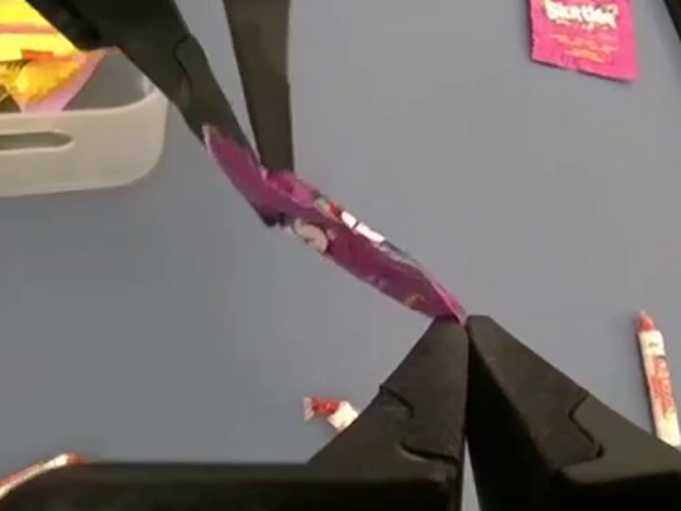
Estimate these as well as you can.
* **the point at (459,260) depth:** 34 centimeters.
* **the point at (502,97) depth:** 38 centimeters.
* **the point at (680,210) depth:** 38 centimeters.
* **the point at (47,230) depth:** 30 centimeters.
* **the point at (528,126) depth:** 38 centimeters.
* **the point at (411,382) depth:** 8 centimeters.
